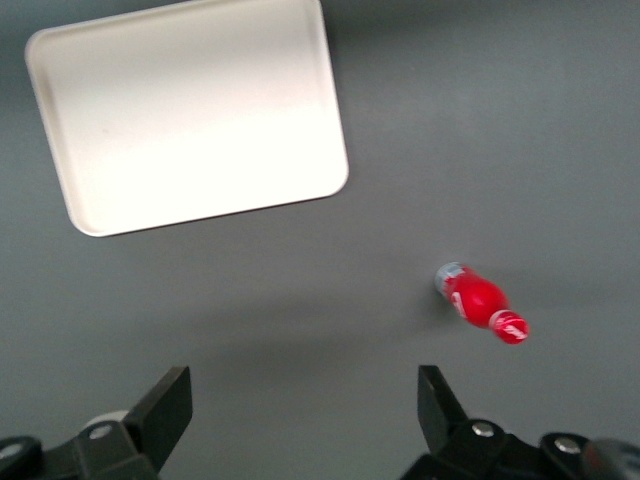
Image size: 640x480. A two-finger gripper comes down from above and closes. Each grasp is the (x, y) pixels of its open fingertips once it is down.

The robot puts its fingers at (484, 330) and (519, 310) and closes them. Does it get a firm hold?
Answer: Yes

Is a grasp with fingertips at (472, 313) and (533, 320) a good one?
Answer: Yes

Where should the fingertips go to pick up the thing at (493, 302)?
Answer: [[480, 337], [514, 298]]

